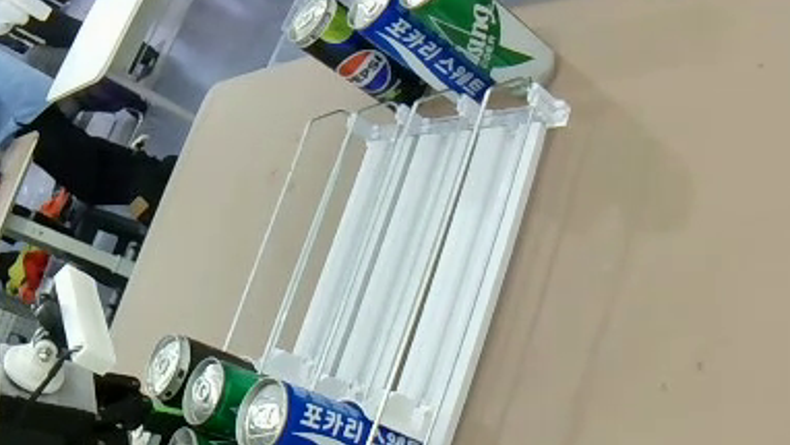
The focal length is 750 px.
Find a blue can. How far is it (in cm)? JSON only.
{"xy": [377, 15], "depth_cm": 55.4}
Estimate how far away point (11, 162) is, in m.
2.354
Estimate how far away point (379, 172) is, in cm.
69.6
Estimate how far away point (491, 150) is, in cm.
58.7
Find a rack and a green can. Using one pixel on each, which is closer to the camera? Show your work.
Rack: at (381, 323), depth ≈ 62.2 cm
Green can: at (216, 388), depth ≈ 53.0 cm
Depths: 53.0 < 62.2
Closer to the camera: green can
